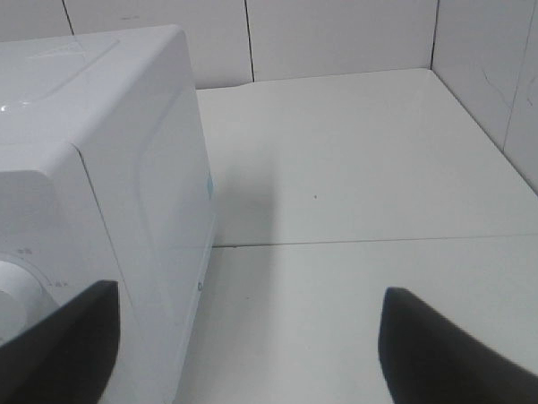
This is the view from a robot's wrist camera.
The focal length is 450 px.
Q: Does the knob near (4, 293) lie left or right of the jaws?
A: left
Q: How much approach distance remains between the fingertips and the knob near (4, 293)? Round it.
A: 4 inches
